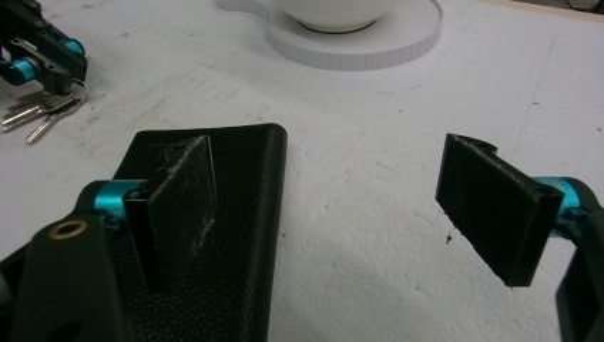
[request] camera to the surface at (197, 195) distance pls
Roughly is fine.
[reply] I'd estimate 9 cm.
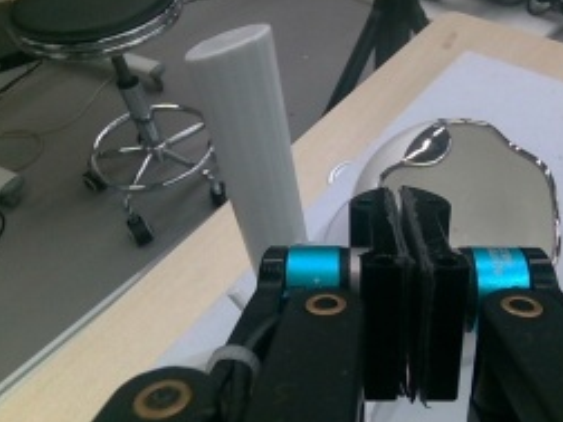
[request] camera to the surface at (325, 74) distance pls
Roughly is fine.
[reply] I'd estimate 160 cm.
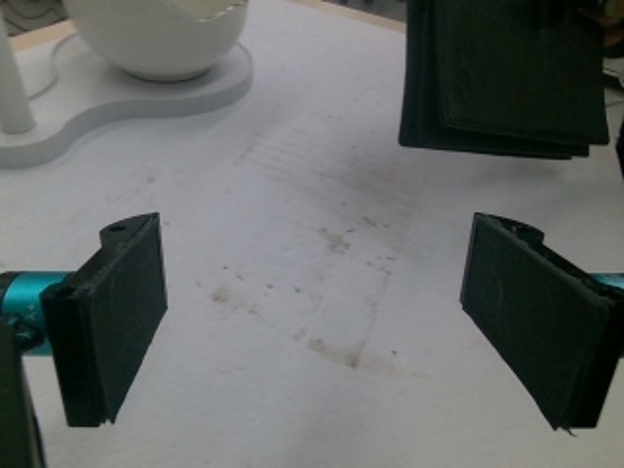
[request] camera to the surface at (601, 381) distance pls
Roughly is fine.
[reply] I'd estimate 7 cm.
